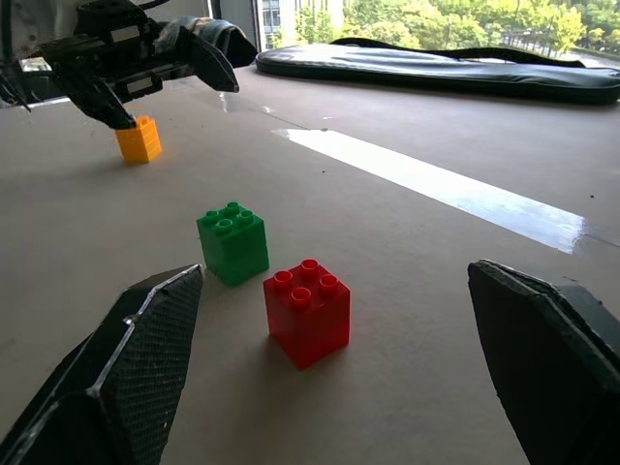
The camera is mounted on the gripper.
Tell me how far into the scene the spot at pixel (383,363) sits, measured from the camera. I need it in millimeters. About 183mm.
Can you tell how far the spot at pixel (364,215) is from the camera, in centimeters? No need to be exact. The spot at pixel (364,215) sits about 29cm away.
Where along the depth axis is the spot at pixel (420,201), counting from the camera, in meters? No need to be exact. That's 0.31m.
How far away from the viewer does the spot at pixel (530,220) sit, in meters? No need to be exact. Its depth is about 0.28m.
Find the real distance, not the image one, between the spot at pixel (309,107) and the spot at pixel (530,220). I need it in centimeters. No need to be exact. roughly 35cm
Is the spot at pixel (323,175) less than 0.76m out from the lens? yes
